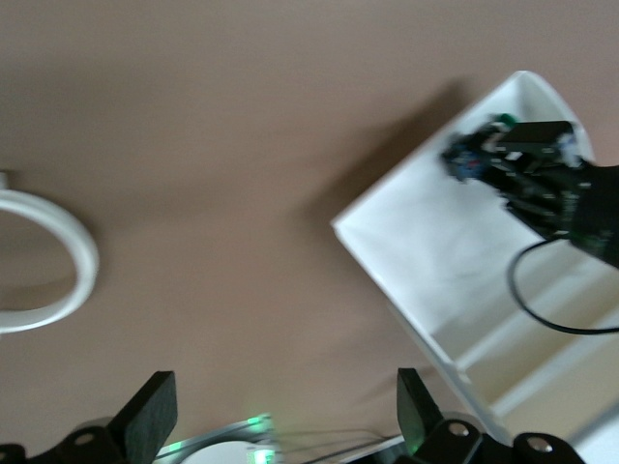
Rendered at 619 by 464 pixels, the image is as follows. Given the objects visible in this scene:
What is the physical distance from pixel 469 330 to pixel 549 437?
17.37 inches

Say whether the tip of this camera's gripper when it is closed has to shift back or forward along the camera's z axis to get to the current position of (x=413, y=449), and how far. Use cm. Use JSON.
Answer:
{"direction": "back", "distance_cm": 5.1}

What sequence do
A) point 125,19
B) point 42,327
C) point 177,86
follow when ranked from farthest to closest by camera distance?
point 42,327 > point 177,86 > point 125,19

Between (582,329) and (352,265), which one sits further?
(352,265)

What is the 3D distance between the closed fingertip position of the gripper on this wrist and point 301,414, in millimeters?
584

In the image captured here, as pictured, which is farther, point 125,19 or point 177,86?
point 177,86

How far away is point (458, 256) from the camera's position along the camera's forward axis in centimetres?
53.3

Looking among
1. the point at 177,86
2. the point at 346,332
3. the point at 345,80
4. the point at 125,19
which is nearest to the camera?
the point at 125,19

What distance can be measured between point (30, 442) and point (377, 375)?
0.546m

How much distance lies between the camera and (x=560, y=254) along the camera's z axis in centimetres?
49.8

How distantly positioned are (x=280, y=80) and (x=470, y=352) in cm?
39.9

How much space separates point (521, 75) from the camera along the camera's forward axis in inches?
15.25

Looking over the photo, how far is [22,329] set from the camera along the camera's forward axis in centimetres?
41.6

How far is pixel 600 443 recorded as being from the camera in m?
0.371

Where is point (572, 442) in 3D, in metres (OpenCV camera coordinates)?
(0.259, 0.206, 0.371)

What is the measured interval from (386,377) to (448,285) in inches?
10.60

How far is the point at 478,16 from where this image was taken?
0.410 m

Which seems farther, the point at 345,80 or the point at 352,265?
the point at 352,265

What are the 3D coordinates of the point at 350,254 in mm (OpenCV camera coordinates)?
(54, 26, 529)

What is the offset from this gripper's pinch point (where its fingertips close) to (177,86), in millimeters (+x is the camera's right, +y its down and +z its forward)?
(-119, -206, 193)

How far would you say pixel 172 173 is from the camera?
39.8cm

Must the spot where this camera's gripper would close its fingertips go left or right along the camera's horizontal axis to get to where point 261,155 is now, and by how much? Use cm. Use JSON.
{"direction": "left", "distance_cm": 4.6}

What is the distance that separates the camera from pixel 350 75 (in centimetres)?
40.1

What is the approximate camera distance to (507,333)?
46.5 centimetres

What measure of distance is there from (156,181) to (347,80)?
23.2 centimetres

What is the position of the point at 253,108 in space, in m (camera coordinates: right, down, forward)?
(-0.061, -0.133, 0.389)

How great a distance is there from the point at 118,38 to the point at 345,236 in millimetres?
303
